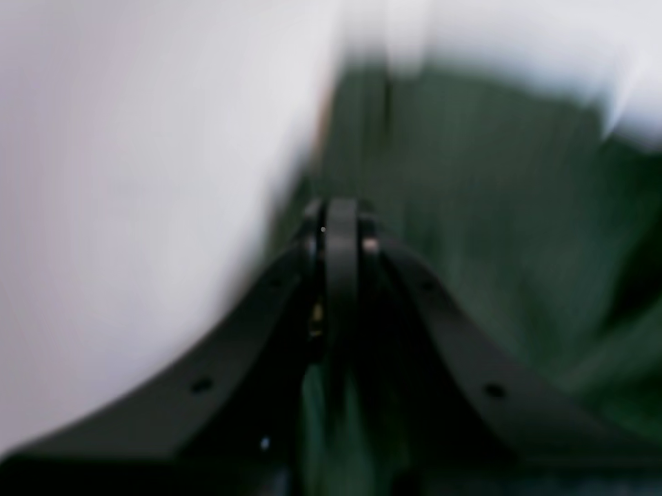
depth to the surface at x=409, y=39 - 176 mm
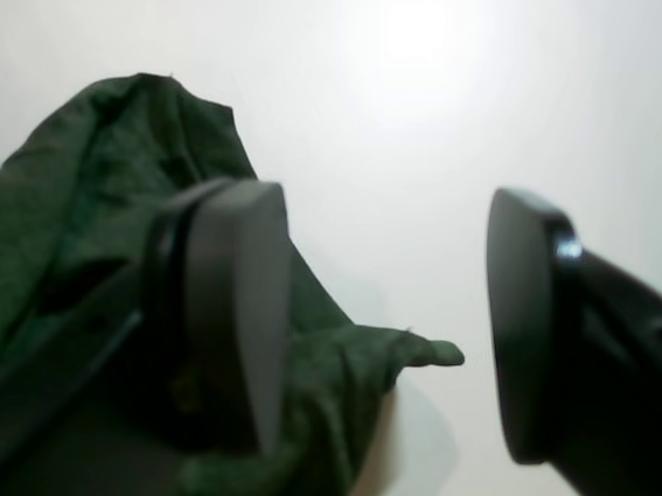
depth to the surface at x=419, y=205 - 251 mm
